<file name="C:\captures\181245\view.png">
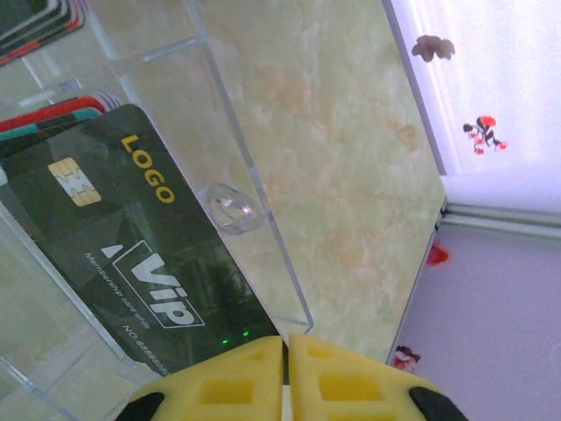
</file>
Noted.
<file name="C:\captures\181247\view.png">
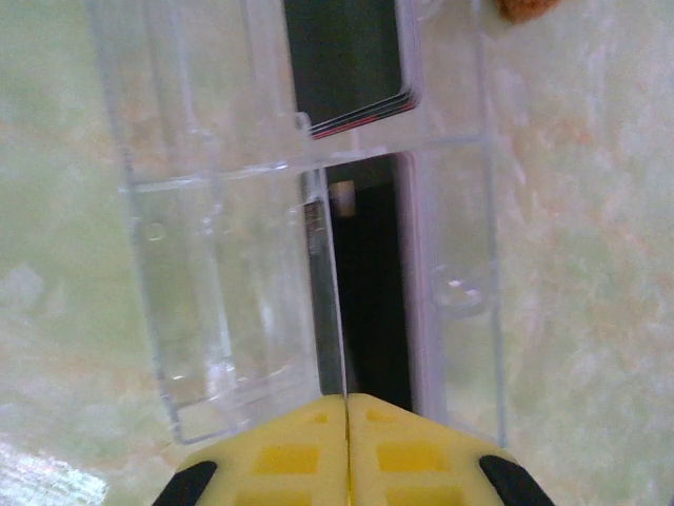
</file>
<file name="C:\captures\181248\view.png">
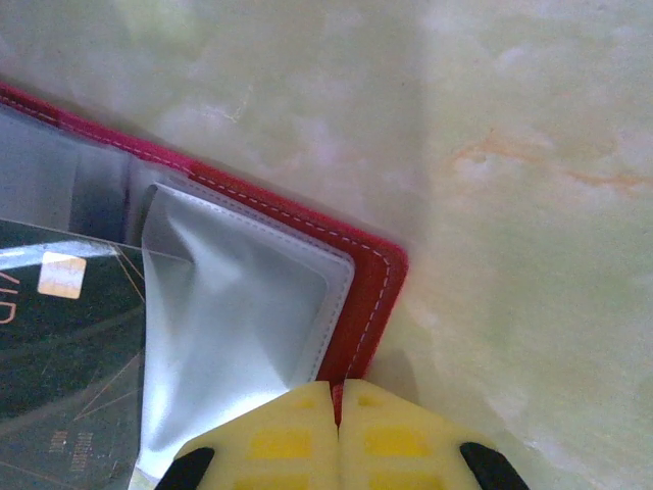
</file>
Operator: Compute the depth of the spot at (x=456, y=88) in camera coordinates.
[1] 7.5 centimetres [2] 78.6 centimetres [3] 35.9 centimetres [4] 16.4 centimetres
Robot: [1] 7.5 centimetres
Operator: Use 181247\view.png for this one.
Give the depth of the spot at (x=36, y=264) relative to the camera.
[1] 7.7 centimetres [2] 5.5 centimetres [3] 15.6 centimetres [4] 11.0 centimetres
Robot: [3] 15.6 centimetres
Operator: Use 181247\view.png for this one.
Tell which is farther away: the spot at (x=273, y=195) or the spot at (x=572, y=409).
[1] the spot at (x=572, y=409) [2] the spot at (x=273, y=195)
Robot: [1] the spot at (x=572, y=409)
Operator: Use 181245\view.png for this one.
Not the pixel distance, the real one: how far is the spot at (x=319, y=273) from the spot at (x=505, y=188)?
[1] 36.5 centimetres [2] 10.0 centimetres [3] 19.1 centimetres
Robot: [1] 36.5 centimetres
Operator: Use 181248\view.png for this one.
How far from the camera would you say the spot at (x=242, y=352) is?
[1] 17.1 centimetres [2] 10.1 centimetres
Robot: [2] 10.1 centimetres
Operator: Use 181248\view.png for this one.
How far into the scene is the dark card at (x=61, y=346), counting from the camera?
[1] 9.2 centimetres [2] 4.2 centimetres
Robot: [1] 9.2 centimetres
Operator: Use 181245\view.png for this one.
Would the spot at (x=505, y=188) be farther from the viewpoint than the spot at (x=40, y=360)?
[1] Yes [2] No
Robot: [1] Yes
